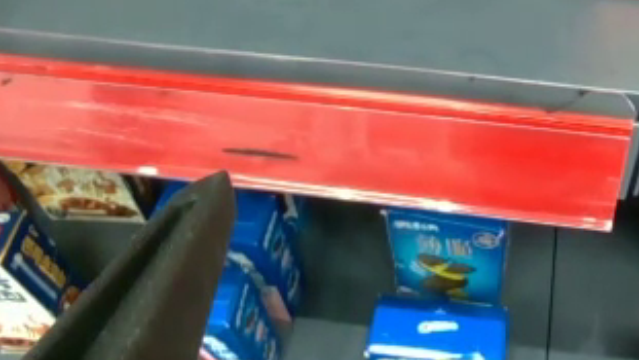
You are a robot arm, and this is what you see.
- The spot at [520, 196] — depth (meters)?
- Close to 0.224m.
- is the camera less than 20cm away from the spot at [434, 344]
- Nope.
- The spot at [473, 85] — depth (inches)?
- I'd say 8.6in.
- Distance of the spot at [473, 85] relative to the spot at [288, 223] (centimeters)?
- My estimate is 37.5cm.
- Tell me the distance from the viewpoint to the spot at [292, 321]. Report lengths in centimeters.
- Its depth is about 59.5cm.
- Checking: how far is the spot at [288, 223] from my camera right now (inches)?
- Somewhere near 22.8in.
